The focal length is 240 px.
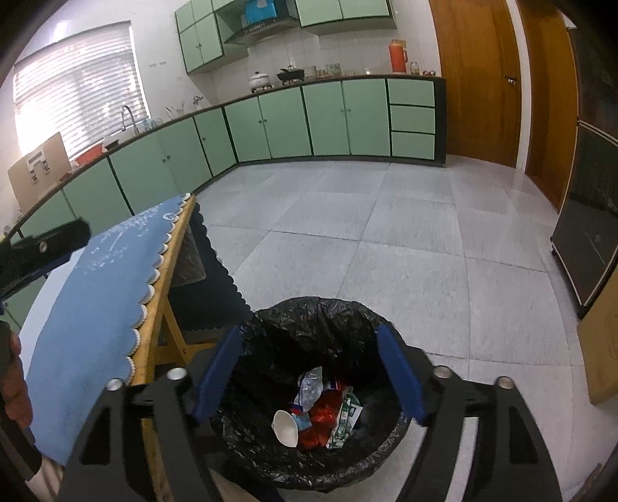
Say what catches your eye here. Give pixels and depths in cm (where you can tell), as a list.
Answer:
- green-white carton [344,419]: 44.2 cm
- bin [270,332]: 42.7 cm
- red bag [323,417]: 42.7 cm
- cup [285,427]: 39.2 cm
- cloth [97,301]

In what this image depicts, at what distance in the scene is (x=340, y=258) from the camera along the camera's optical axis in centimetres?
102.4

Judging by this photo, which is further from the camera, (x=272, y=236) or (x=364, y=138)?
(x=364, y=138)

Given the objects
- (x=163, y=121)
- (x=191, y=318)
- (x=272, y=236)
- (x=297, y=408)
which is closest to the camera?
(x=297, y=408)

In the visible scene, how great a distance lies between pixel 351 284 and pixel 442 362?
0.448 meters

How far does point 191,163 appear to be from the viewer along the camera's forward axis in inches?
74.81

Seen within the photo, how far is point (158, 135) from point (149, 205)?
61.1cm

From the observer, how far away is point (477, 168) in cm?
162.6

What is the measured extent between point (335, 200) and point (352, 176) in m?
0.406

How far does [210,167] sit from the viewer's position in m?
2.143

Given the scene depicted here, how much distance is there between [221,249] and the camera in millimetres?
1237

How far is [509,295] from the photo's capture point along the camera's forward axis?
69.1cm

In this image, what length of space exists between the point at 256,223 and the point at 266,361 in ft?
3.493

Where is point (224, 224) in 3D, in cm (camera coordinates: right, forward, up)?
(-54.6, 145.1, 25.3)

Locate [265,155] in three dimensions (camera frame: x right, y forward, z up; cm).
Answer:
(-45.7, 229.3, 114.2)

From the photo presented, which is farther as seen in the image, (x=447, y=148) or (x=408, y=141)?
(x=447, y=148)

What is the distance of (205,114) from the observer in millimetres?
1871

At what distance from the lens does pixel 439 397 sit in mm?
62
